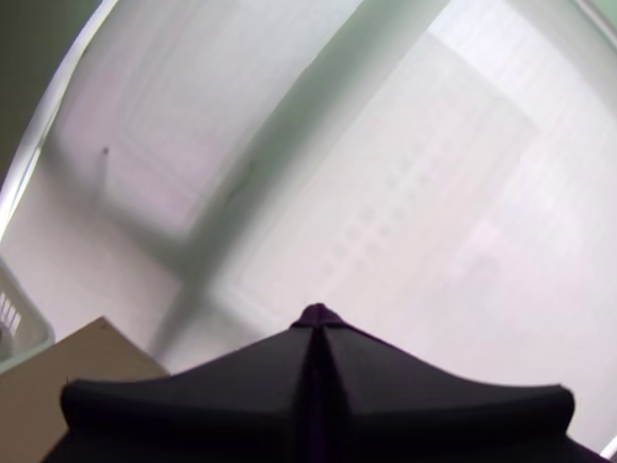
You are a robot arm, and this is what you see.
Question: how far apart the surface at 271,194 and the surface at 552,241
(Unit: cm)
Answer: 60.2 cm

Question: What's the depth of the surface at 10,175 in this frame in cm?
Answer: 68.7 cm

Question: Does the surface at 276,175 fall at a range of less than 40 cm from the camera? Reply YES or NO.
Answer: NO

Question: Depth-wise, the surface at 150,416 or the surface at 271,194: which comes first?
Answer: The surface at 150,416

